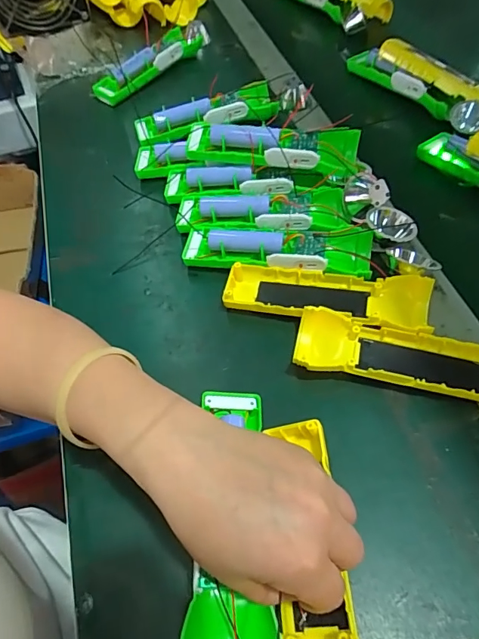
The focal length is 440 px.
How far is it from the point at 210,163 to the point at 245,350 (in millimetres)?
201

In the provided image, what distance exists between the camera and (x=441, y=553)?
0.885 feet

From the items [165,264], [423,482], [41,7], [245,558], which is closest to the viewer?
[245,558]

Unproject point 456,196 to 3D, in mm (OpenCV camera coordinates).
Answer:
(234, -132, 498)

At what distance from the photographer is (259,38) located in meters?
0.707

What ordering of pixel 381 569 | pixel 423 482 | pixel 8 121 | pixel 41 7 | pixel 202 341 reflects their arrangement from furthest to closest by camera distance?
pixel 8 121 > pixel 41 7 > pixel 202 341 > pixel 423 482 > pixel 381 569

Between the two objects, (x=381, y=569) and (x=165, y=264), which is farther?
(x=165, y=264)

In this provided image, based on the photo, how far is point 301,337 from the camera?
35.1 centimetres

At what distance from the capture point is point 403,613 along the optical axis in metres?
0.252

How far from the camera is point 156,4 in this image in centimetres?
67.6

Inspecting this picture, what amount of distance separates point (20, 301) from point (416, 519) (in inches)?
11.66

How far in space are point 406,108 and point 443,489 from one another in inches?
18.04

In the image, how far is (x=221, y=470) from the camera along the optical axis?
20.0 cm

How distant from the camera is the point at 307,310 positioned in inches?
13.67

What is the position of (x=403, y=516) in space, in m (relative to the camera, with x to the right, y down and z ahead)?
(0.106, 0.128, 0.283)

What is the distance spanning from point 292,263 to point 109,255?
177mm

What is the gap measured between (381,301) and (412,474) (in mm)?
139

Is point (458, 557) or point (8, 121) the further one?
point (8, 121)

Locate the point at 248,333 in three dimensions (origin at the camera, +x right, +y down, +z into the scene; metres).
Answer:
(0.007, 0.012, 0.369)

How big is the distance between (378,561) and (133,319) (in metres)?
0.258

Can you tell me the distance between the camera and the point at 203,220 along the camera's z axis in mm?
428

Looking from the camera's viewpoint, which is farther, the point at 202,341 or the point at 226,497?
the point at 202,341

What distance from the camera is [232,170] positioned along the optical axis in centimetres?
44.1
